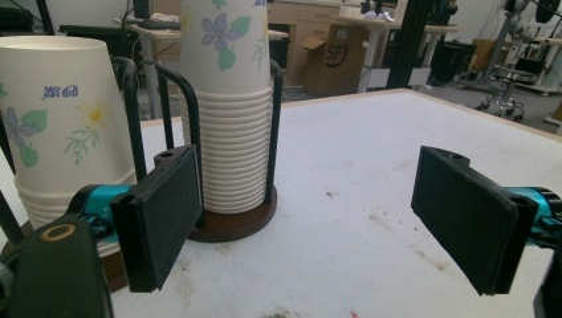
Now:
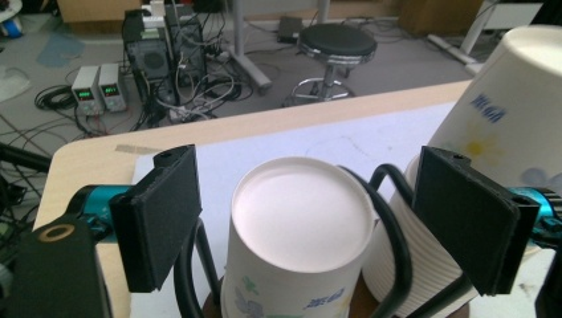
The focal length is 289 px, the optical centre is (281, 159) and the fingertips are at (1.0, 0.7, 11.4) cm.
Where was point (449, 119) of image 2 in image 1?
[177, 20]
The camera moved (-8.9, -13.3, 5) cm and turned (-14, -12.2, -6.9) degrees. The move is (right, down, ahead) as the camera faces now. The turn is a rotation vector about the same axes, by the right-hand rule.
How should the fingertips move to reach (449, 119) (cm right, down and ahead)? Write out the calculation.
In image 1: (177, 20)
Lens distortion: small
Corrected for the turn = (177, 20) rotated by (14, 12.2, 6.9) degrees = (255, -80)
Disparity in y = -80 - 119 = -199 px
Pixels from centre = -80 - 159 = -239 px
Depth = (focal length * move down - pixels from centre * move ahead) / disparity = (289 * (-13.3) - (-239) * 5) / (-199) = (-3843.7 - (-1195)) / (-199) = -2648.7 / (-199) = 13.3 cm
Right of the camera = (x - centre x) * depth / focal length = (449 - 281) * 13.3 / 289 = 7.7 cm
Down from the camera = (y - centre y) * depth / focal length = (119 - 159) * 13.3 / 289 = -1.8 cm
From the fingertips = (right, down, depth) - fingertips = (7.7, -1.8, 13.3) - (1.0, 0.7, 11.4) = (6.7, -2.5, 1.9) cm
Between the fingers? no
